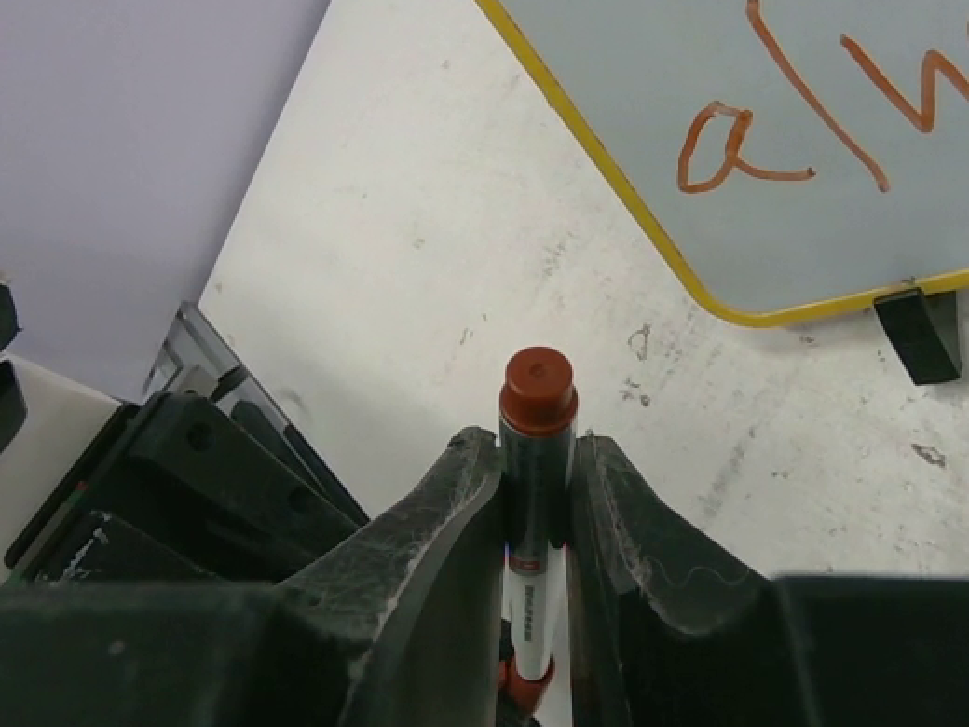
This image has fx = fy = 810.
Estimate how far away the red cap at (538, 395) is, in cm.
11.0
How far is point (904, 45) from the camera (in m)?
0.182
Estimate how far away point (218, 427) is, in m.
0.214
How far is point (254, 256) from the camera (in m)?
0.632
